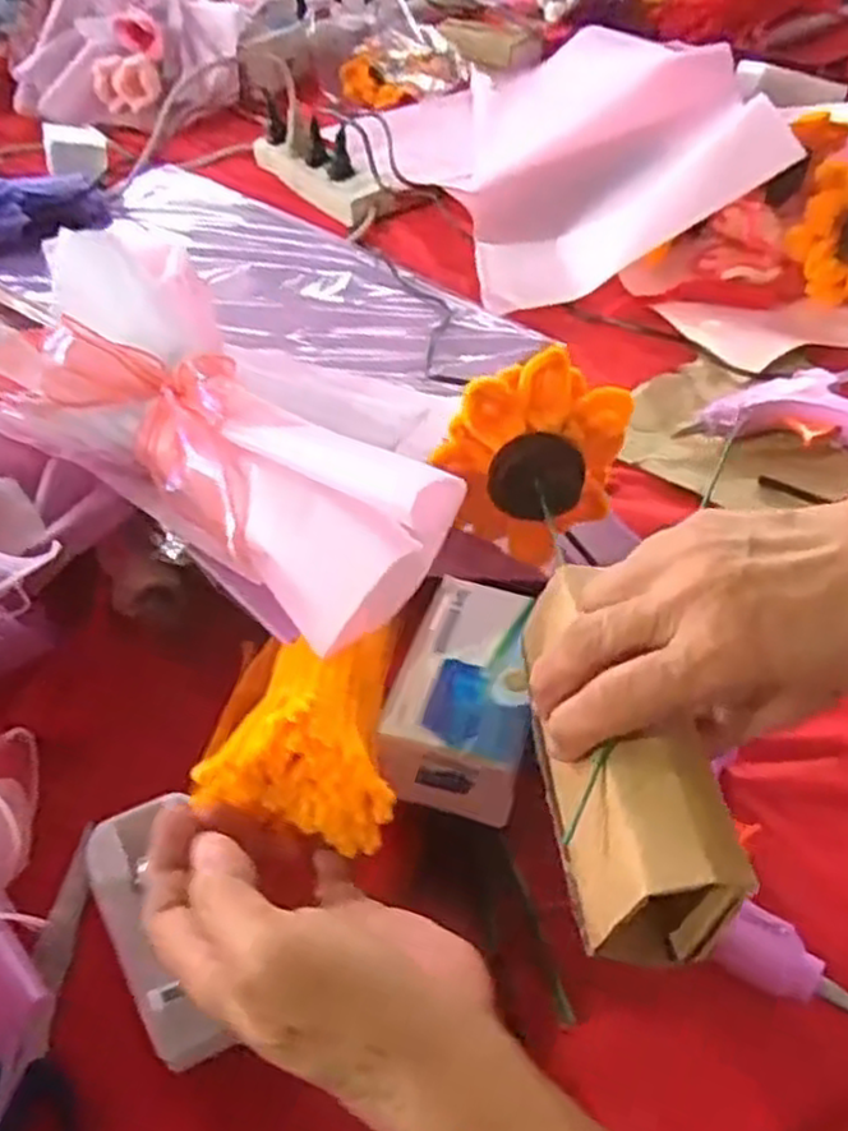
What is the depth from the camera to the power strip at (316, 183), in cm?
90.1
